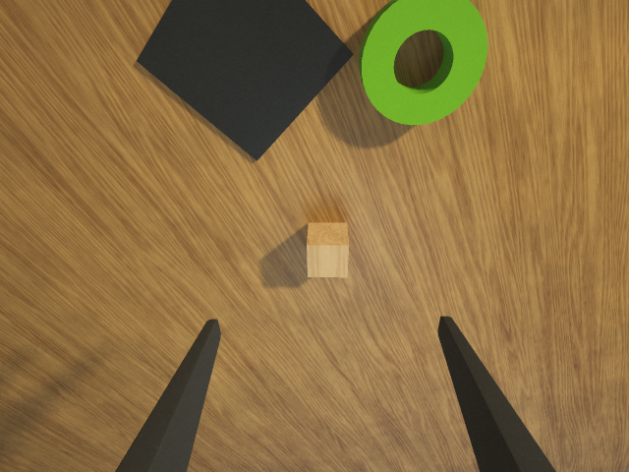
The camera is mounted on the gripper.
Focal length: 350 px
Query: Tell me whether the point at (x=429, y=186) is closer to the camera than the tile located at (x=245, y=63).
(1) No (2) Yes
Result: (1) No
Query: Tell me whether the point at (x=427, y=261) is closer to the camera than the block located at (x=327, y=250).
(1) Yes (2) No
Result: (2) No
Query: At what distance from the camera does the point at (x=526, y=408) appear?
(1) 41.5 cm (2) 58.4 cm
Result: (1) 41.5 cm
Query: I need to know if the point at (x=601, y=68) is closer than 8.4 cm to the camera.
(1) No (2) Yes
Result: (1) No
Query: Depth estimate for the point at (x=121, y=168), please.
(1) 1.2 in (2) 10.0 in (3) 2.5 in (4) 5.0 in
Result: (2) 10.0 in
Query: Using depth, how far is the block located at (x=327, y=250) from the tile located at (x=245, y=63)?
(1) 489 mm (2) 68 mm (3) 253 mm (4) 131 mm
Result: (4) 131 mm
